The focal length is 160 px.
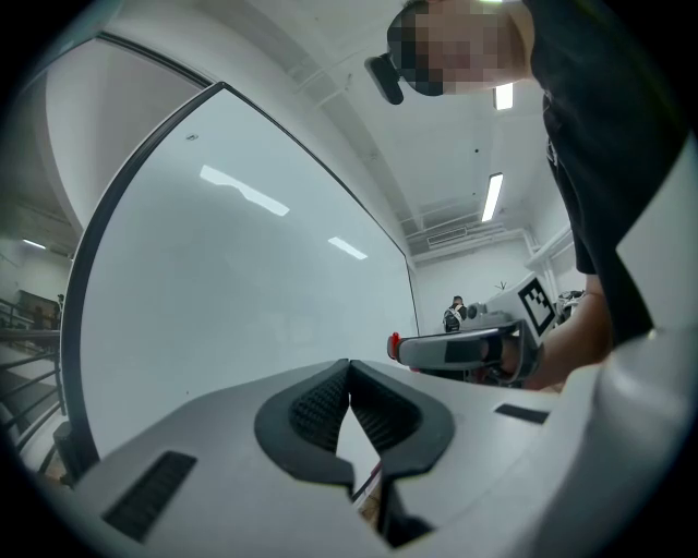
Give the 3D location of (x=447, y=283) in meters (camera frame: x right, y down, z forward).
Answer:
(2.314, 0.110, 3.507)

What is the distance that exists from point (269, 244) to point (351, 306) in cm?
24.6

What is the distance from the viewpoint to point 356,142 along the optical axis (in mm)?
1821

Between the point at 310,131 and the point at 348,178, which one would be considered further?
the point at 348,178

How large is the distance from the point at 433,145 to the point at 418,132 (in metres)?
0.324

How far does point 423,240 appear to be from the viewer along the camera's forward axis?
3.698m

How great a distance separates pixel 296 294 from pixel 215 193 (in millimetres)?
197

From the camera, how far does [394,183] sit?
2.481 metres

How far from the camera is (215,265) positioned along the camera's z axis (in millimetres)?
168

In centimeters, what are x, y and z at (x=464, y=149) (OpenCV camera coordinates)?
(168.1, -189.0, 173.3)

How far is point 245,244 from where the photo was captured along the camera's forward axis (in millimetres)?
208

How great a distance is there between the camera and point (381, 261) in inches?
26.75

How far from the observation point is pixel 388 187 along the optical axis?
2.587 metres

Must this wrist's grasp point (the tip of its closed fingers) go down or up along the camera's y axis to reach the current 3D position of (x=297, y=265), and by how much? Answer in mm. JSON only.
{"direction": "up", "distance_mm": 78}

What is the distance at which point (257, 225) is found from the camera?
230 millimetres

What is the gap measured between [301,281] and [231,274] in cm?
12.1

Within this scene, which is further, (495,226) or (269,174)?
(495,226)

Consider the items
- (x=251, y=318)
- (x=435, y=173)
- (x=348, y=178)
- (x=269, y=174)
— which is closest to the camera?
(x=251, y=318)

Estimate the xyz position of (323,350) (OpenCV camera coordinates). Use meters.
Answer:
(-0.047, 0.134, 0.292)

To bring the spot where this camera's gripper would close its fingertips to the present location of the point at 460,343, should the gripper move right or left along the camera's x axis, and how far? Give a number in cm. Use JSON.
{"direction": "right", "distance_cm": 9.0}

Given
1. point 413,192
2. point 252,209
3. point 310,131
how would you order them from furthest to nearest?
point 413,192 → point 310,131 → point 252,209

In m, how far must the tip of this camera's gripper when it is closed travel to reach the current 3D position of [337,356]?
0.239

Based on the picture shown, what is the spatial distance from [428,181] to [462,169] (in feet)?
2.050

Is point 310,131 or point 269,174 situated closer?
point 269,174

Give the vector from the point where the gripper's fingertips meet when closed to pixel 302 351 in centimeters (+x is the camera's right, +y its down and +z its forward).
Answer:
(-8.3, 6.5, 14.1)

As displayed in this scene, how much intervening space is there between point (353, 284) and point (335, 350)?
183mm

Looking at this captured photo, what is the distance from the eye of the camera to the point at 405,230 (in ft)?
12.146
